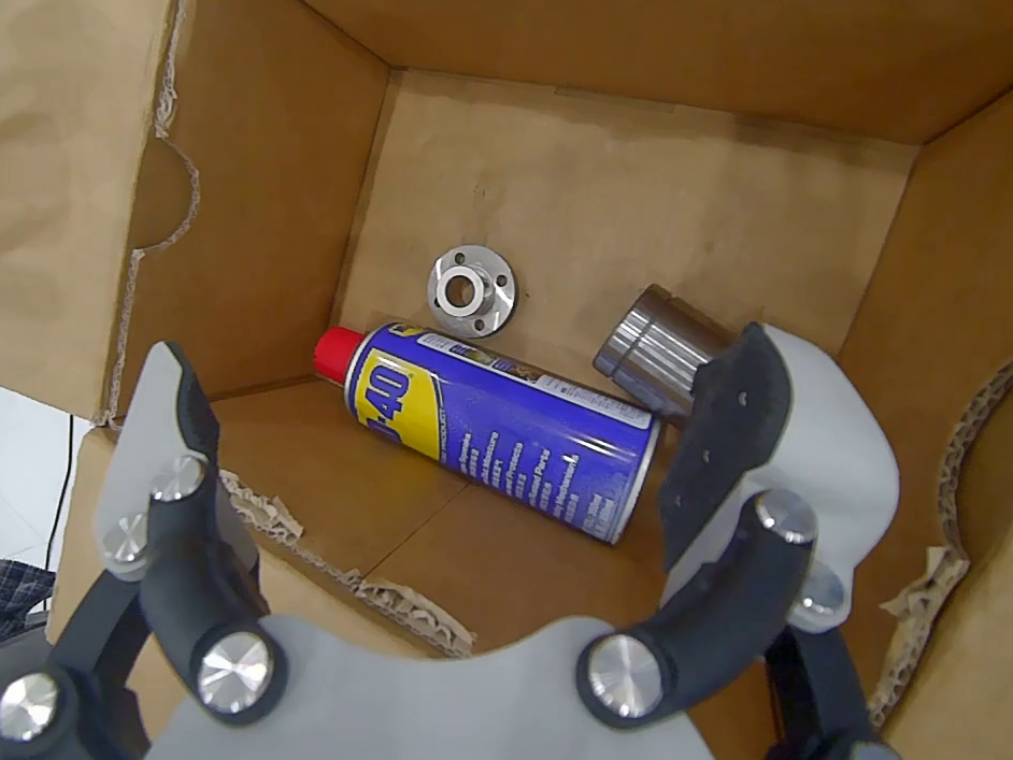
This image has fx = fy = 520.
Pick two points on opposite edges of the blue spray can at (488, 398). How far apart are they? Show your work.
Actual size ≈ 6.2 cm
Opposite edges: (455, 469), (507, 359)
Size in pixels = √((507 - 455)² + (469 - 359)²) = 122 px
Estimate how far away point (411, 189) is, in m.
0.328
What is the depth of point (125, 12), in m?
0.205
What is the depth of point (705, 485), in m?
0.087
